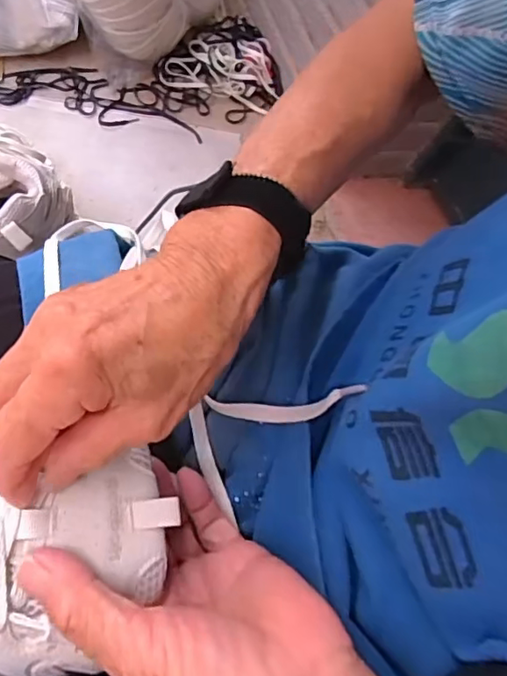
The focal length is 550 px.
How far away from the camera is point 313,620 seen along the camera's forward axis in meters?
0.254

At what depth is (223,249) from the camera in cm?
23.4

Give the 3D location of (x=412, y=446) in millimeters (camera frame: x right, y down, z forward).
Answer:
(60, 37, 268)

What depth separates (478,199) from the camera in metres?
0.866

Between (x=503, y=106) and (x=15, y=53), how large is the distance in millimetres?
897

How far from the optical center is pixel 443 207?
100.3cm

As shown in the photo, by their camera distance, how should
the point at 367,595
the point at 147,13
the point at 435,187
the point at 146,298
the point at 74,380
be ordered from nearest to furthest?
the point at 74,380
the point at 146,298
the point at 367,595
the point at 147,13
the point at 435,187

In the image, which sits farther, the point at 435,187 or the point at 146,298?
the point at 435,187

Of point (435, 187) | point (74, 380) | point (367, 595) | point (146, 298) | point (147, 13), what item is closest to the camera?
point (74, 380)

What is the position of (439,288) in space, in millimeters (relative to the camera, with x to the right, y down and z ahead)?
(83, -29, 285)

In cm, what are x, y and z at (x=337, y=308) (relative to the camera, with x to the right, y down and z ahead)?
(4.9, -2.5, 37.9)

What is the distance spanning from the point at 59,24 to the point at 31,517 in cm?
90.2

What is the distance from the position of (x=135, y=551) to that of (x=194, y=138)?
0.797 m

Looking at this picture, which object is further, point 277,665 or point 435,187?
point 435,187

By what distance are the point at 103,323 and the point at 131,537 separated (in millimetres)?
98

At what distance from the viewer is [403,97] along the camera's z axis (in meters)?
0.288

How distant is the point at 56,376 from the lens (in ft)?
0.646

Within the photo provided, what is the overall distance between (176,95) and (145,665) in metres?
0.915

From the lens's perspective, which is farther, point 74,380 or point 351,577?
point 351,577

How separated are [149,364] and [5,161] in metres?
0.370

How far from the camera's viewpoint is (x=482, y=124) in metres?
0.313

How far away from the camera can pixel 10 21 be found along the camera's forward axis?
2.679ft

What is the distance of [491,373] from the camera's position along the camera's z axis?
0.758ft
